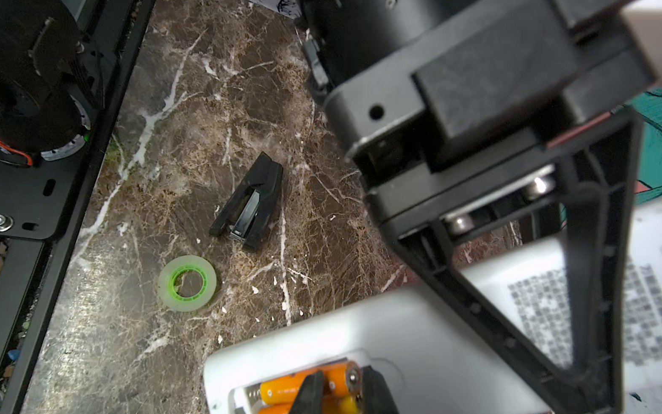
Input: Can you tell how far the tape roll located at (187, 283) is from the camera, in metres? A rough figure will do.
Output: 0.29 m
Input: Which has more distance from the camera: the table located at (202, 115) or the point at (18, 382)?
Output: the table located at (202, 115)
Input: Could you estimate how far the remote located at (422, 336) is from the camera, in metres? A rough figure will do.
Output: 0.09 m
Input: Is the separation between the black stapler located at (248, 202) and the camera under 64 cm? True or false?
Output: true
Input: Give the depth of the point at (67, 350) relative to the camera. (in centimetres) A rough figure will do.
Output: 24 cm
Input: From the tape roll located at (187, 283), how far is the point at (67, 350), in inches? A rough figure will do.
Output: 4 in
